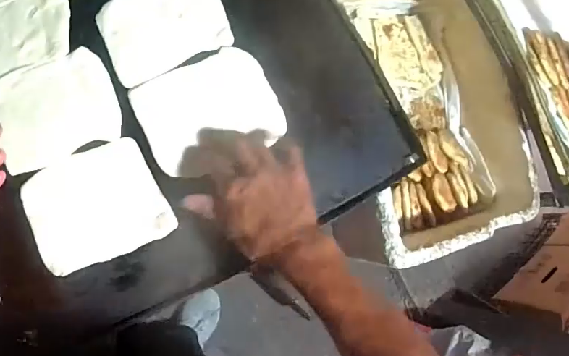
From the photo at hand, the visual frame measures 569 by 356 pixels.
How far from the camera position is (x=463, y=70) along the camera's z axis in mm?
984

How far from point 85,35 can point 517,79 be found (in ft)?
2.587

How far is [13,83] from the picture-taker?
462 millimetres

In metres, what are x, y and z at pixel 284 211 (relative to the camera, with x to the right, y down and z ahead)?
(0.000, 0.031, 0.428)

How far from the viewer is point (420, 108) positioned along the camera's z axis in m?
1.036

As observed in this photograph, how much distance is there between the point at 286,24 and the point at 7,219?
1.397 feet

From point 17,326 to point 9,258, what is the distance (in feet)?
0.283

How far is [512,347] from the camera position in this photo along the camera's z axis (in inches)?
38.21

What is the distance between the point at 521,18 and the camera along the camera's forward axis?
0.760 meters

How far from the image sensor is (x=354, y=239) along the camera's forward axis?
6.348 feet

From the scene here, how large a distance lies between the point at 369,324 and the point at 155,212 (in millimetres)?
267

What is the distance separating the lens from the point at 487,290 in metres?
1.332

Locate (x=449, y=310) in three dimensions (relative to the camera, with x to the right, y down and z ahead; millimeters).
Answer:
(555, 406, 1327)

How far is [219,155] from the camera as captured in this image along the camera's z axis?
480 mm

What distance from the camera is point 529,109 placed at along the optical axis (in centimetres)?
81.8

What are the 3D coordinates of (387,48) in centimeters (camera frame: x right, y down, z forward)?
(24.1, -27.8, 93.9)
